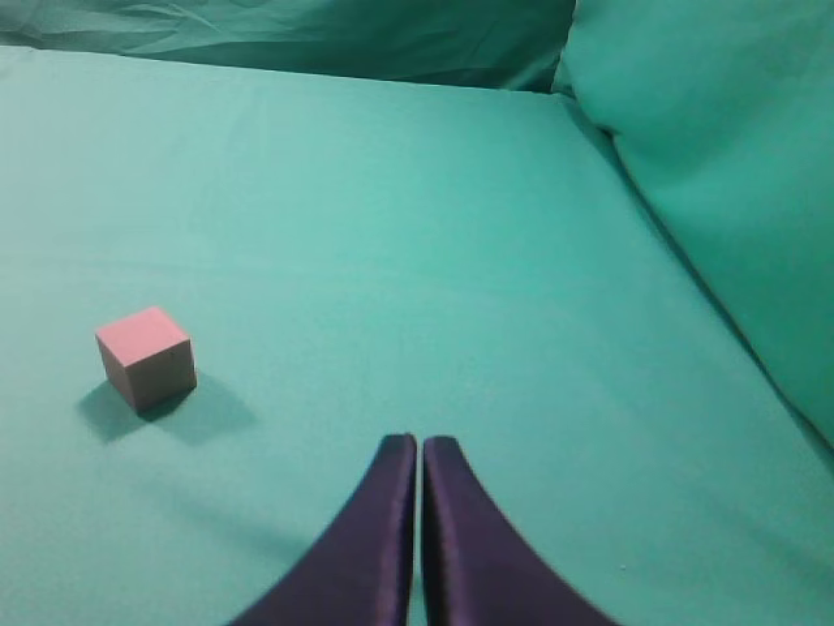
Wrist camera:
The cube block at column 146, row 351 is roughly 4cm across.
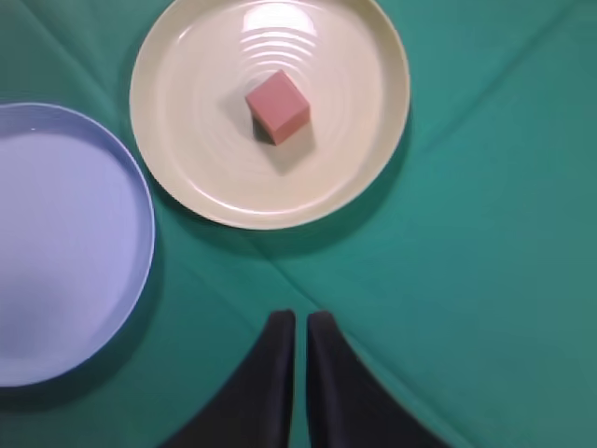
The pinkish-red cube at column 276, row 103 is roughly 4cm across.
